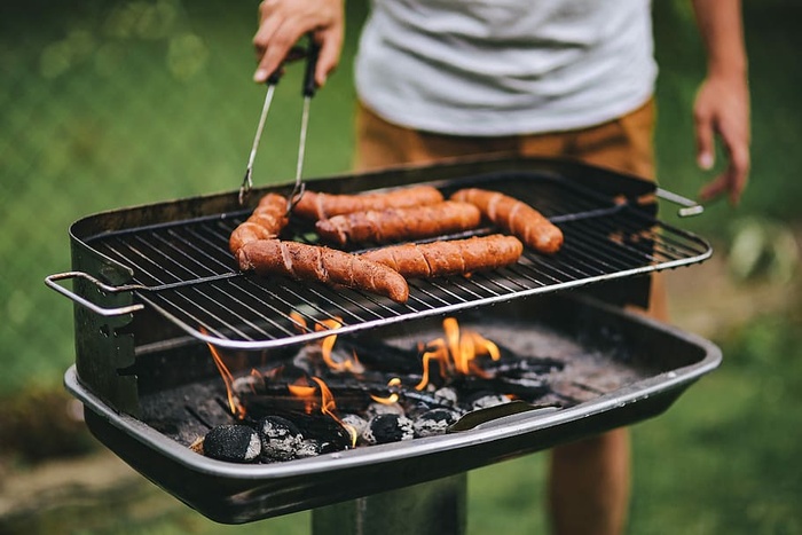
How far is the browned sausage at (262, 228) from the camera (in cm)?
245.2
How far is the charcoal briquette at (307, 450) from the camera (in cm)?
218.4
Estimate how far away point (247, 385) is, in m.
2.543
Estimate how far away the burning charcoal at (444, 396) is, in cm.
251.8
